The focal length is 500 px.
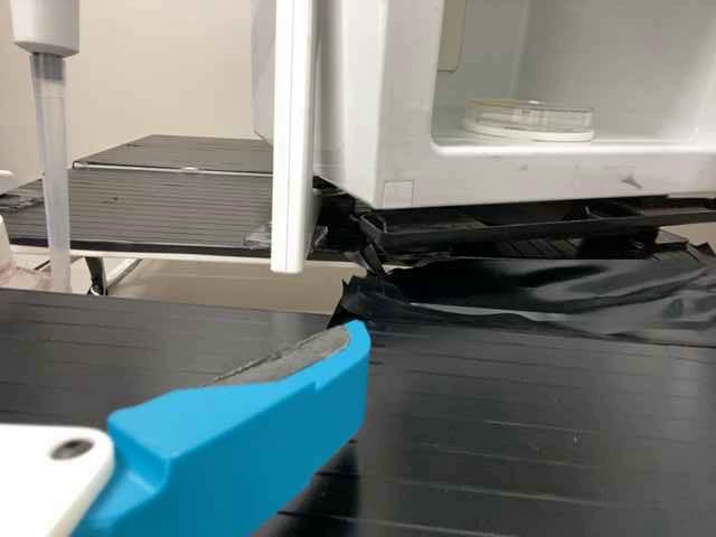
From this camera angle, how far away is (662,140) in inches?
15.48

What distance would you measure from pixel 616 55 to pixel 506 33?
0.132 metres

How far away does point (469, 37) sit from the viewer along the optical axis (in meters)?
0.524

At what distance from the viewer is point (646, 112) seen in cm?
41.0

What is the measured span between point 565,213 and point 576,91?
17.9cm

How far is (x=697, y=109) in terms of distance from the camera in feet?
1.231

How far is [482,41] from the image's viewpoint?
0.527 meters

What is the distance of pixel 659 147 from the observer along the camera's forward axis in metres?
0.358

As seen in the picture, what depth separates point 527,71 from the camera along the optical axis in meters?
0.531

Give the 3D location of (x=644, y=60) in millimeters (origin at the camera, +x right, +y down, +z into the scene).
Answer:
(233, -168, 411)

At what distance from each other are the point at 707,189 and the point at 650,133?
6.5 cm

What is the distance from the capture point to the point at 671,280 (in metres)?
0.344

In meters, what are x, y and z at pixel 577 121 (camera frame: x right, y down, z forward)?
(0.155, -0.103, 0.358)

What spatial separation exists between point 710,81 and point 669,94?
1.26 inches

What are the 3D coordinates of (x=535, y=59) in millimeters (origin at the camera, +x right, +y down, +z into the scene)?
(182, -213, 520)

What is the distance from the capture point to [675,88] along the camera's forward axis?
39.0 cm

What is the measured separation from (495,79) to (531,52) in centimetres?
4.4

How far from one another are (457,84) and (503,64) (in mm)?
54
